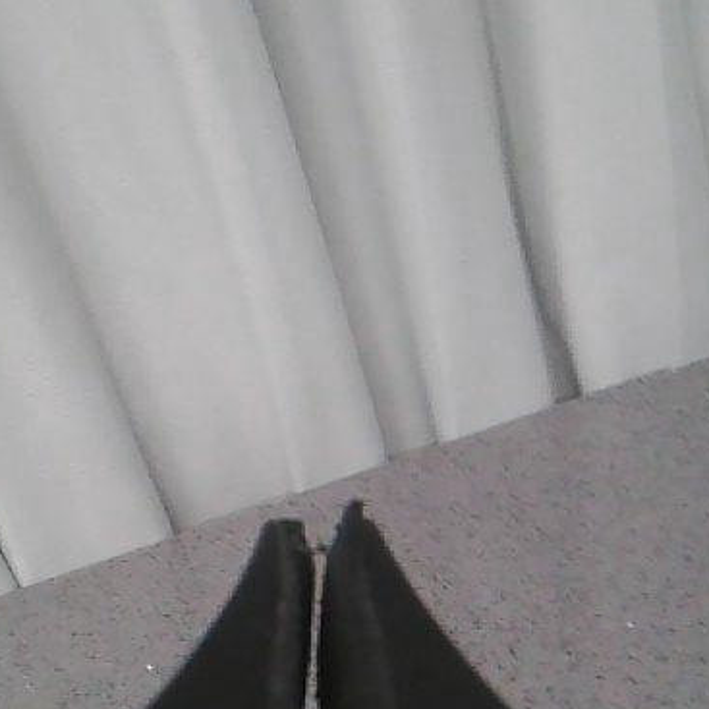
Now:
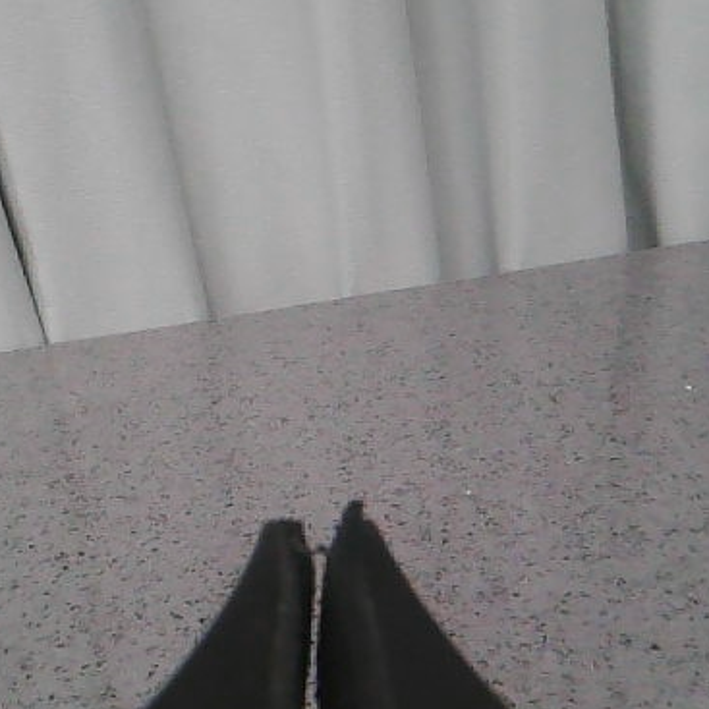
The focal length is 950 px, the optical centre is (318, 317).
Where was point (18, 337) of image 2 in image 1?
out of view
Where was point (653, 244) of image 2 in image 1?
[576, 392]
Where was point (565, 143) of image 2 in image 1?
[486, 324]
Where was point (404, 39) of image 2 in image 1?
[326, 266]
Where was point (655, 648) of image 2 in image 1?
out of view
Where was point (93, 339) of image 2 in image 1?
[64, 574]
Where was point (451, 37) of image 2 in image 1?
[368, 247]
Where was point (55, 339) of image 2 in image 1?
[26, 582]
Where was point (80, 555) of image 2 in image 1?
out of view
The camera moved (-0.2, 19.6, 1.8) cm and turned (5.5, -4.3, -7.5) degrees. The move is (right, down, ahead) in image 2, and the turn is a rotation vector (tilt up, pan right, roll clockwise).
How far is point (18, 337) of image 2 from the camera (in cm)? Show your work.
Match in image 1: out of view, so can't triangulate
Estimated depth ≈ 60.1 cm
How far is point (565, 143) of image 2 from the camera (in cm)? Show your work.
Match in image 1: (486, 324)
Lens distortion: small
Without the rotation = (486, 324) rotated by (-5.5, 4.3, 7.5) degrees = (553, 443)
Shift in y = 443 − 143 = 300 px
Pixels from centre = 443 − 317 = 126 px
Depth = (focal length × move down − pixels from centre × move ahead) / shift = (950 × 19.6 − 126 × 1.8) / 300 = (18620 − 226.8) / 300 = 18393.2 / 300 = 61.3 cm
